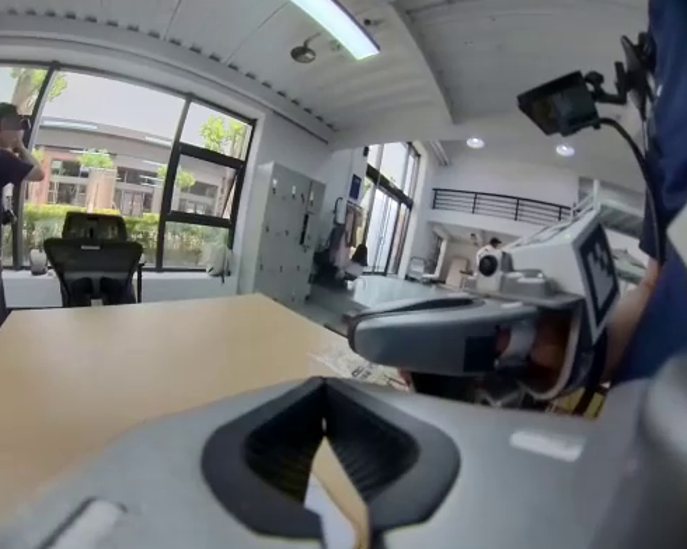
Question: Need depth of pixel 317,362 from the camera. In m, please. Digits only.
Answer: 0.54

Question: Pick the farther one: pixel 297,292 or pixel 248,310.
Answer: pixel 297,292

Question: How far from the camera would you say pixel 300,167 is in m? Digits only.
Answer: 2.80

Question: Could you figure out which of pixel 313,97 and pixel 178,168 is farther away?
Answer: pixel 313,97

Question: Distance of pixel 344,310 from the lens in m? Digits only.
Answer: 2.97

